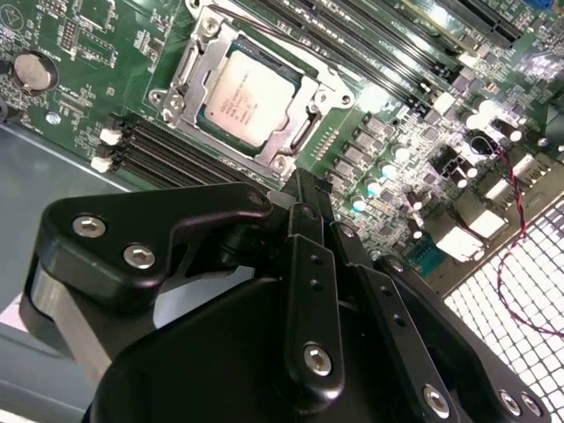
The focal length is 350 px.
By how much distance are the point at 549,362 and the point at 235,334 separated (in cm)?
15.3

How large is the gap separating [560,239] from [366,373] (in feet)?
0.51

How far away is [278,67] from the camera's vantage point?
0.19m

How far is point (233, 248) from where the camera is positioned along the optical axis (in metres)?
0.11

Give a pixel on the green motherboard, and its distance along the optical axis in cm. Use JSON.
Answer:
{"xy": [89, 53], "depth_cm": 19.4}

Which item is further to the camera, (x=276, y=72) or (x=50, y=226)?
(x=276, y=72)

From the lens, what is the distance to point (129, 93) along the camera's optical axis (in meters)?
0.20

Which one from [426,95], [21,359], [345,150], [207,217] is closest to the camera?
[207,217]

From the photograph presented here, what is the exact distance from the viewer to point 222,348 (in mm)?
66

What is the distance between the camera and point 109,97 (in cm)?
20.6

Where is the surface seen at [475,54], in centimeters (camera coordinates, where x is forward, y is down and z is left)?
(16.8, -7.6, -9.5)

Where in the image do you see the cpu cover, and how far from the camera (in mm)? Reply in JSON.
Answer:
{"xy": [310, 88], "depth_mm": 188}

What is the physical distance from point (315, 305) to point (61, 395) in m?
0.11

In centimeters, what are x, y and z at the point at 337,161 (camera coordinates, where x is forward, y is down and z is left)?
(21.4, -3.0, -3.4)

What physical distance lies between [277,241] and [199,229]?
2.8cm

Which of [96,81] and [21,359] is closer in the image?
[21,359]

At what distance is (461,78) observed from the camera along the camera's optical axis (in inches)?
6.73

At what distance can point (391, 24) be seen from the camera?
0.17 meters

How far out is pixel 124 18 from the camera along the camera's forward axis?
0.604 ft
